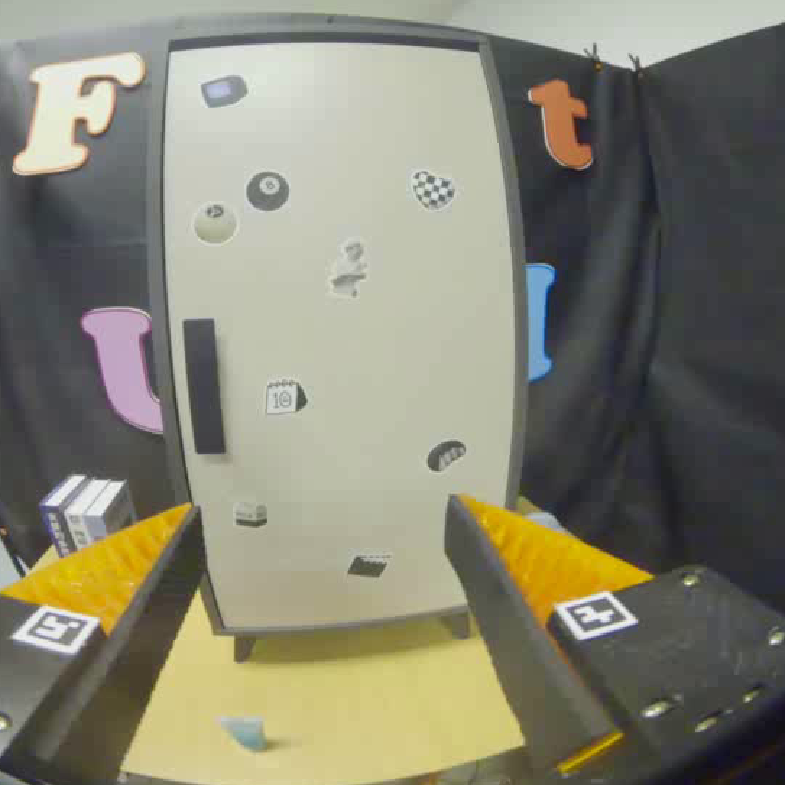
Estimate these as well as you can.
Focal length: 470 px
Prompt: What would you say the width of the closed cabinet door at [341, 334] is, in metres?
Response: About 0.343 m.

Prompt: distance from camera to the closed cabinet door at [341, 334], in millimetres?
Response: 436 mm or so.

